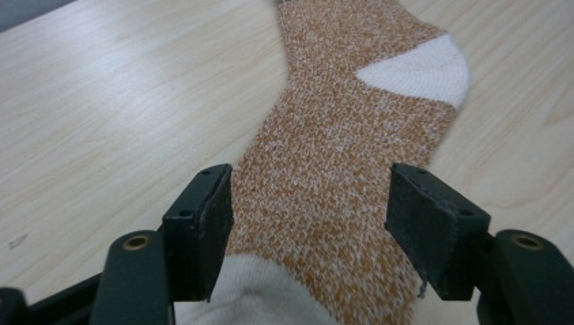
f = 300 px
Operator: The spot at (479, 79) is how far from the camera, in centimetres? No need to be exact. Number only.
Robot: 18
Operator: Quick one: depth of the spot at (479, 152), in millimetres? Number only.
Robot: 154
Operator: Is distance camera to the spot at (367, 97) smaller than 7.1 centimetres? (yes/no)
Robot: no
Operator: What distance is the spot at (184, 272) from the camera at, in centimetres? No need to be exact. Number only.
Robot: 7
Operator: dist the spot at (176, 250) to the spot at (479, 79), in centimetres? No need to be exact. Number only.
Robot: 19
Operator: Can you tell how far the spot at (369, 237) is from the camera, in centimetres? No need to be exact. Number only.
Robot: 14
